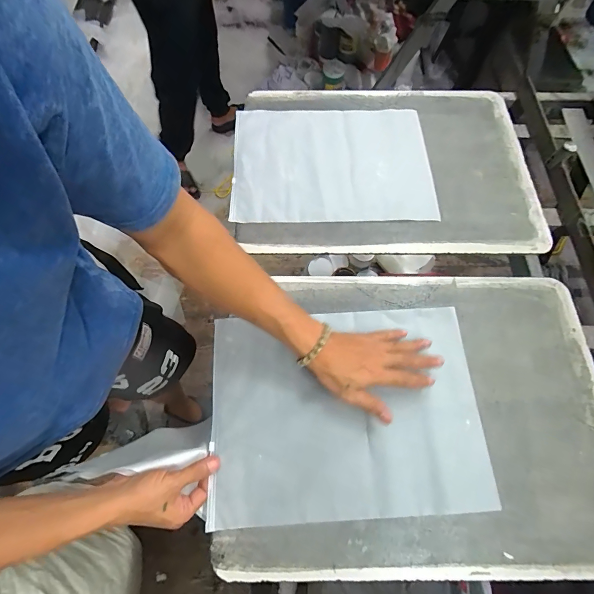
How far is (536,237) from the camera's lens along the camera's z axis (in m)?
0.580

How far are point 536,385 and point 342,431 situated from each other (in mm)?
296

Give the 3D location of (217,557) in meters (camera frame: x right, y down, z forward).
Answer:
(-0.099, 0.322, 0.413)

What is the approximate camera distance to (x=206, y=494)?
1.427 ft

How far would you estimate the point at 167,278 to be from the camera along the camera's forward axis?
1.424 m

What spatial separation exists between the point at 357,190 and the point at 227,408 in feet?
1.452

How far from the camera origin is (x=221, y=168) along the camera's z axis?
5.338 ft

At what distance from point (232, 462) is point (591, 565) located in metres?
0.464

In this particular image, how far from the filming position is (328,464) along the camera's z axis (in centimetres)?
45.3

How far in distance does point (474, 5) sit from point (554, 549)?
1.979m

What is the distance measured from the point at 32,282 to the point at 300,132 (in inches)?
23.38

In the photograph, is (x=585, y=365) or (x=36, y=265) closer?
(x=36, y=265)

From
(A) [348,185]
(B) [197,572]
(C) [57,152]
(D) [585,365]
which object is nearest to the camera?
(C) [57,152]

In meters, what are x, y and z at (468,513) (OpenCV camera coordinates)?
(0.220, 0.278, 0.429)

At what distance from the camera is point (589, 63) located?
1.644 meters

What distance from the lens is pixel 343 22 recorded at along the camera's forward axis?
5.066 ft

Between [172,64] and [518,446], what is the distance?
1367 millimetres

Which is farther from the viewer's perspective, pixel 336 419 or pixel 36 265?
pixel 336 419

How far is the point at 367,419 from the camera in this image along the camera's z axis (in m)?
0.465

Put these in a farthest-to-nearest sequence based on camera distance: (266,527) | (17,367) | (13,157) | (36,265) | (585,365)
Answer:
(585,365) > (266,527) > (17,367) > (36,265) > (13,157)

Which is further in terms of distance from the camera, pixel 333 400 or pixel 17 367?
pixel 333 400

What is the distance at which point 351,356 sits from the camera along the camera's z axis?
1.457 ft

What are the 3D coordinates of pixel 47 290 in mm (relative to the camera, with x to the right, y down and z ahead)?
(-194, -5, 260)
